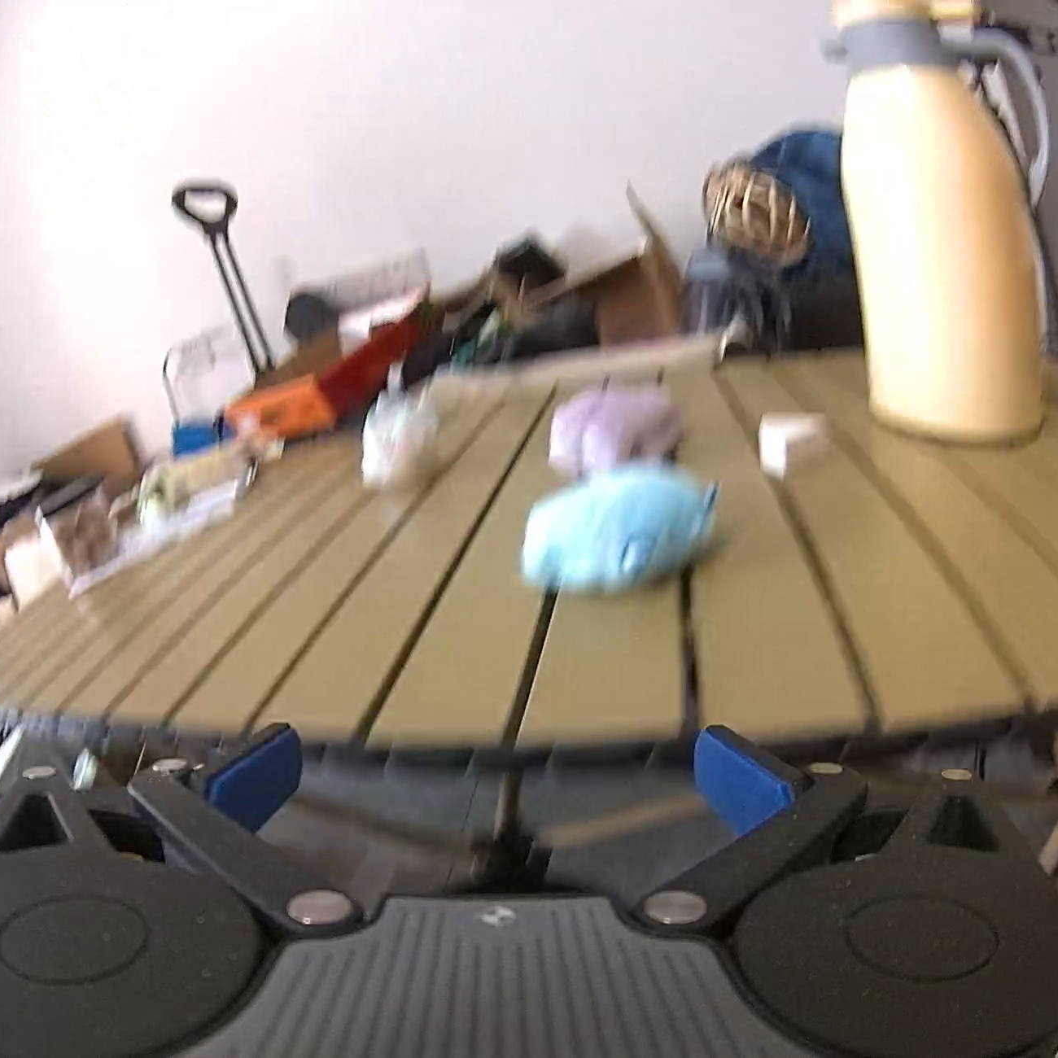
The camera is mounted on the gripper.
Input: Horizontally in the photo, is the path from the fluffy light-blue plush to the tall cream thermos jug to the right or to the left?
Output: right
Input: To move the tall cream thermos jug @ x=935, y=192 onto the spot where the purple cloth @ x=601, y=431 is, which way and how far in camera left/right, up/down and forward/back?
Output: left: 19.8 cm, down: 14.0 cm and forward: 12.6 cm
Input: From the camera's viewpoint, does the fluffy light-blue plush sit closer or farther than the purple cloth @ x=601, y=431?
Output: closer
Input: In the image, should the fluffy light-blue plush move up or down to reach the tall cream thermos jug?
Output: up
